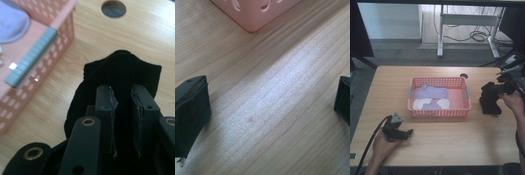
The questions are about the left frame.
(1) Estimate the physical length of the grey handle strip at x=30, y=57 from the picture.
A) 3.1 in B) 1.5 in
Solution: A)
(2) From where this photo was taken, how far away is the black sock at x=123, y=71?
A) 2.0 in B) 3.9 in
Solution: B)
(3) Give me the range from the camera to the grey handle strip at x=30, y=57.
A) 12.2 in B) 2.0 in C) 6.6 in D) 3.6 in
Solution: C)
